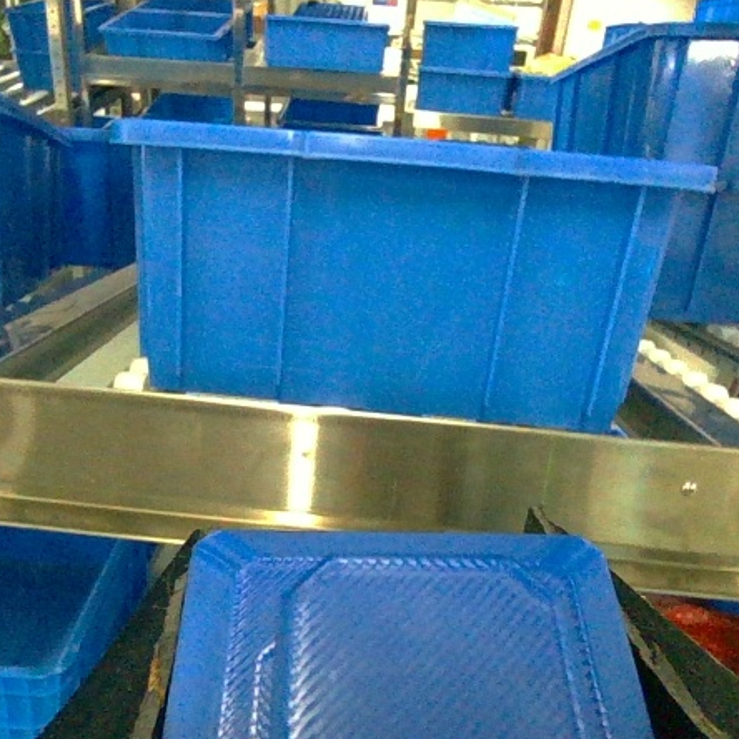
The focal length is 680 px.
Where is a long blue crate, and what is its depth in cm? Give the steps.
Location: (478, 240)
Edges: (139, 251), (648, 299)
Size in the image = sqrt((648 - 139)^2 + (299 - 251)^2) = 511 px
Real size ≈ 30.9 cm
Distance from the camera = focal length * real size / size in the image = 680 * 30.9 / 511 = 41.1 cm
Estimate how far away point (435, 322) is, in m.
0.412
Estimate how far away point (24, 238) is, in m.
0.634
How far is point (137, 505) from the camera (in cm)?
41.3
